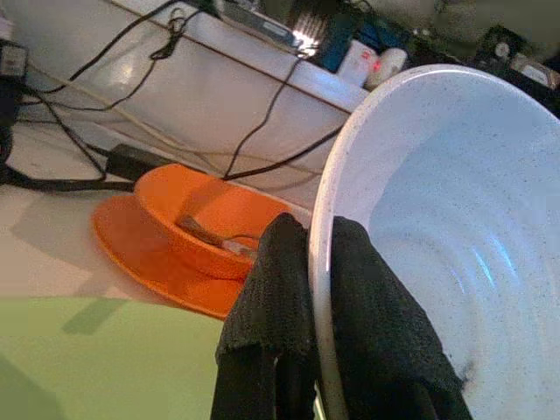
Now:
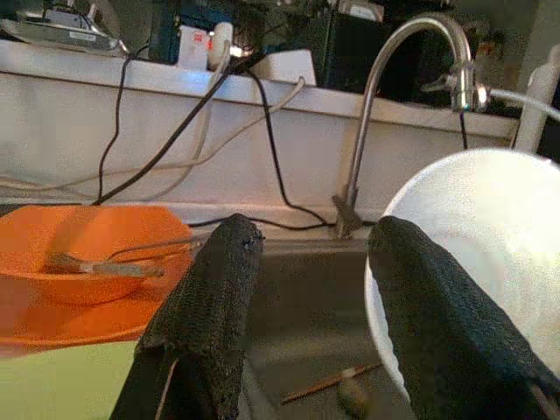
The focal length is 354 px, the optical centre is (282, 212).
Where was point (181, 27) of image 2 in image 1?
[353, 41]
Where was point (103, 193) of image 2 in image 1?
[232, 172]
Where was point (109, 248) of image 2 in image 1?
[229, 225]
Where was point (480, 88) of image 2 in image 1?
out of view
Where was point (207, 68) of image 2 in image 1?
[363, 87]
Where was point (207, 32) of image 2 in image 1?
[377, 53]
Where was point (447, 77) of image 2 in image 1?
out of view
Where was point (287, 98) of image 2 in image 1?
hidden
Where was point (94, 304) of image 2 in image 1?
[211, 275]
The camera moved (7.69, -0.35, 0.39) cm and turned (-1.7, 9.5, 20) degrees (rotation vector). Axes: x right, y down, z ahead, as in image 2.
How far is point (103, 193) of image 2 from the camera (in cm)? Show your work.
In image 1: (232, 172)
Lens distortion: small
Corrected for the turn = (232, 172) rotated by (1.7, -9.5, -20) degrees = (158, 191)
Shift in x = 158 - 103 = 55 px
Pixels from centre = 158 - 282 = -124 px
Depth = (focal length * move right - pixels from centre * move ahead) / shift = (354 * 7.69 - (-124) * 0.39) / 55 = (2722.26 - (-48.36)) / 55 = 2770.62 / 55 = 50.4 cm
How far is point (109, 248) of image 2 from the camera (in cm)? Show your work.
In image 1: (229, 225)
Lens distortion: small
Corrected for the turn = (229, 225) rotated by (1.7, -9.5, -20) degrees = (174, 243)
Shift in x = 174 - 109 = 65 px
Pixels from centre = 174 - 282 = -108 px
Depth = (focal length * move right - pixels from centre * move ahead) / shift = (354 * 7.69 - (-108) * 0.39) / 65 = (2722.26 - (-42.12)) / 65 = 2764.38 / 65 = 42.5 cm
